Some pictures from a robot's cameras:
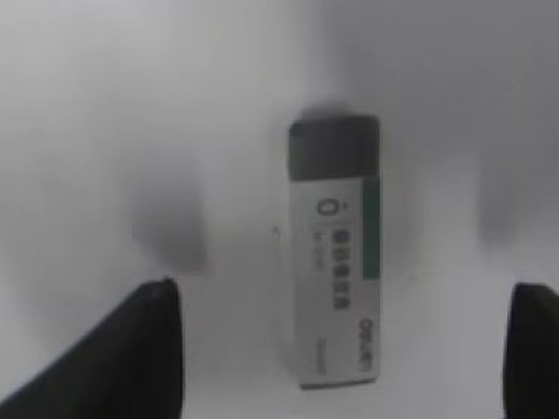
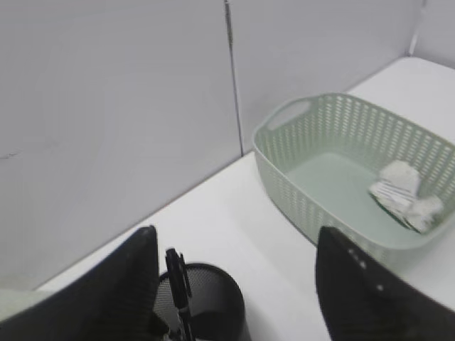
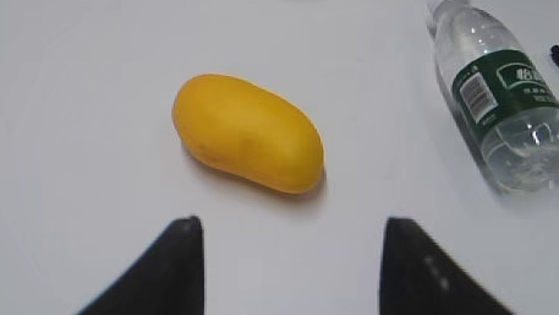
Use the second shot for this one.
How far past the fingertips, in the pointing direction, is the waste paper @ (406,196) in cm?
About 25.2 centimeters.

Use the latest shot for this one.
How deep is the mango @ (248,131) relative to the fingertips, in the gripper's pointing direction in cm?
About 25.8 centimeters.

